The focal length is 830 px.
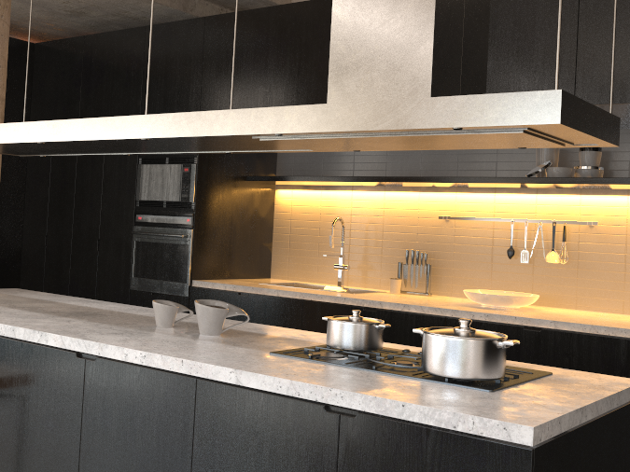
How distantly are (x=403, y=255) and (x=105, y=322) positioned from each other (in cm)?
340

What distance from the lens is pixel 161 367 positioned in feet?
8.90

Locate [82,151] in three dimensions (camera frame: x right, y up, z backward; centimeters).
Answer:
(-111, 40, -389)

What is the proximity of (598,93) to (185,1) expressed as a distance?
143 inches

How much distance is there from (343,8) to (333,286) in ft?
13.4

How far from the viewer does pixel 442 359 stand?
8.23ft

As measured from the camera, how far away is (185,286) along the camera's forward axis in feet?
21.1

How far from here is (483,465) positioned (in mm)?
2062

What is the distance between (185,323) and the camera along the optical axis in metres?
3.62

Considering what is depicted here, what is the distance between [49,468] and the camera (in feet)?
9.95

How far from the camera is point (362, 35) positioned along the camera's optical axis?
8.66 feet

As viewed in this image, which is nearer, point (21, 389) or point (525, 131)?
point (525, 131)

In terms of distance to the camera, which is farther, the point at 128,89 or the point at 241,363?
the point at 128,89

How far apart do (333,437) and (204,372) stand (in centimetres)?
51

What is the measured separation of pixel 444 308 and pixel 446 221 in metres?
1.23

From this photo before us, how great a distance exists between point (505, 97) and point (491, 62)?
2.88m

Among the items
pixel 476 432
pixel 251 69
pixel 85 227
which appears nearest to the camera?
pixel 476 432

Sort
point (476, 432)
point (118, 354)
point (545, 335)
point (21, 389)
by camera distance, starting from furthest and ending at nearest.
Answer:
point (545, 335) > point (21, 389) > point (118, 354) > point (476, 432)

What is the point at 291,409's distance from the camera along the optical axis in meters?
2.40

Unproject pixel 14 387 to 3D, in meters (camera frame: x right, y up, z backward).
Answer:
(-1.16, -0.59, -3.17)

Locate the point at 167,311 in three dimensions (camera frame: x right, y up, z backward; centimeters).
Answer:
(-61, -31, -340)

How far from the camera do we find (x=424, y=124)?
2423 mm

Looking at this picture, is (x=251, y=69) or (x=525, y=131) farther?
(x=251, y=69)
